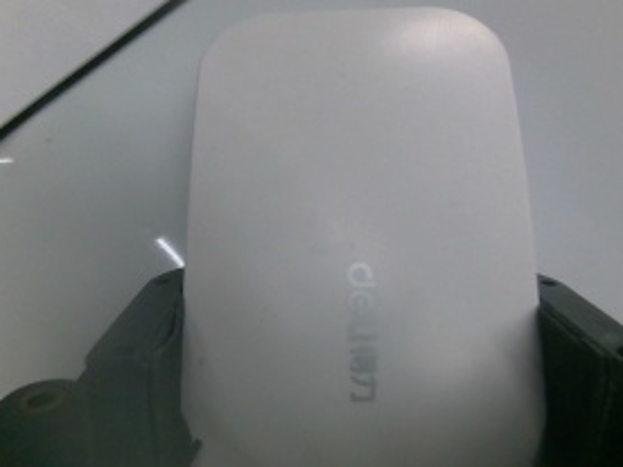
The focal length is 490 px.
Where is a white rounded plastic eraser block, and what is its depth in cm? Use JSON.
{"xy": [362, 375], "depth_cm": 7.7}
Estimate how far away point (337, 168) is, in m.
0.086
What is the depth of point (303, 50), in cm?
9.2
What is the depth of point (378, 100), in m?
0.089
